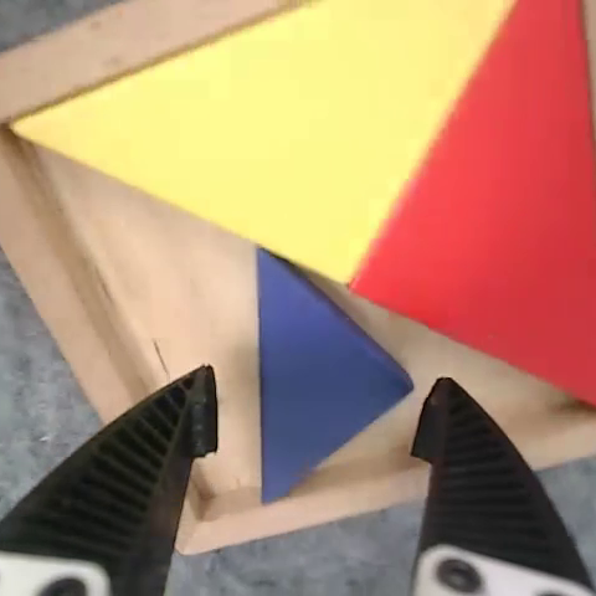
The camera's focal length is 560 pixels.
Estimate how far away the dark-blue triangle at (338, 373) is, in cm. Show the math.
Real span ≈ 3.4 cm
Edge pixels: (261, 375), (405, 372)
Span in the image = √((405 − 261)² + (375 − 372)²) = 144 px
Depth = focal length × real span ÷ span in the image = 560 × 3.4 ÷ 144 = 13.2 cm
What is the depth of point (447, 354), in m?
0.142
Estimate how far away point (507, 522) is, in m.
0.083
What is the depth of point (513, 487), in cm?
9.0
